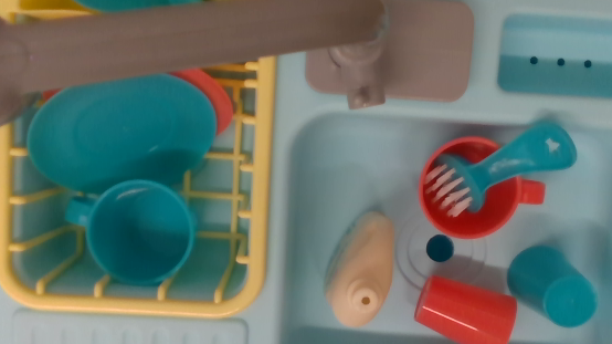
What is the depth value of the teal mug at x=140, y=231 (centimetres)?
The teal mug at x=140, y=231 sits about 41.4 cm away.
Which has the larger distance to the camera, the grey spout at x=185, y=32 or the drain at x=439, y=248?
It's the drain.
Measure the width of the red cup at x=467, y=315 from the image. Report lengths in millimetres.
Somewhere near 36 mm.
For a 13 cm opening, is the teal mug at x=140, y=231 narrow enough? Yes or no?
yes
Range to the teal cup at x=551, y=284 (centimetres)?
Around 38.2 cm.
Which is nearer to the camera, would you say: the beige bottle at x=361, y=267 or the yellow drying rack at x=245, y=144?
Pretty sure it's the beige bottle.
